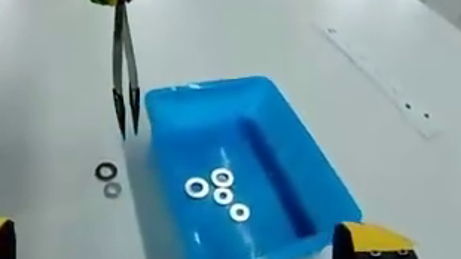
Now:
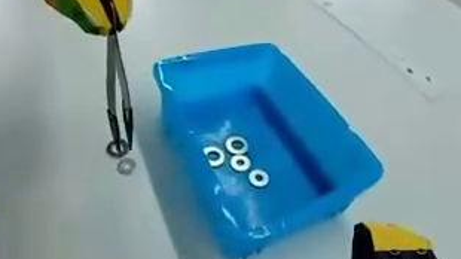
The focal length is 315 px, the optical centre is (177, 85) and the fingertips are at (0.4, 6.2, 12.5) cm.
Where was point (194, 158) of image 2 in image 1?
[176, 189]
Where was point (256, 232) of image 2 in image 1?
out of view
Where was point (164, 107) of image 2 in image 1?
[153, 135]
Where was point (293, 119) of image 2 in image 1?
[281, 154]
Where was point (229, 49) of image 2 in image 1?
[221, 81]
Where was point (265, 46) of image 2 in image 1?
[258, 79]
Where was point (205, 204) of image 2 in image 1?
[184, 236]
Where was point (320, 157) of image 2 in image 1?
[303, 195]
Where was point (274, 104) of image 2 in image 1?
[263, 138]
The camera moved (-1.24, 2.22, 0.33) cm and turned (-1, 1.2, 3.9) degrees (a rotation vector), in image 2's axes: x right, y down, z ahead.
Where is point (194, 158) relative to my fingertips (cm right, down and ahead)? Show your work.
Same point in image 1: (176, 189)
Lens distortion: too large to triangulate
Depth ≈ 20.7 cm
Right of the camera = (x − centre x) × depth ÷ focal length = (194 − 177) × 20.7 ÷ 315 = 1.1 cm
Down from the camera = (y − centre y) × depth ÷ focal length = (158 − 85) × 20.7 ÷ 315 = 4.8 cm
Offset = (right, down, depth) − fingertips = (1.1, 4.8, 20.7) − (0.4, 6.2, 12.5) = (0.7, -1.4, 8.2) cm
Between the fingers? no
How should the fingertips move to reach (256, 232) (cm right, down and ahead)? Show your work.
Same point in image 1: out of view, so can't triangulate
Depth ≈ 15.2 cm
Right of the camera ≈ 4.3 cm
Down from the camera ≈ 7.9 cm
Offset = (right, down, depth) − fingertips = (4.3, 7.9, 15.2) − (0.4, 6.2, 12.5) = (3.9, 1.7, 2.7) cm
Between the fingers? no
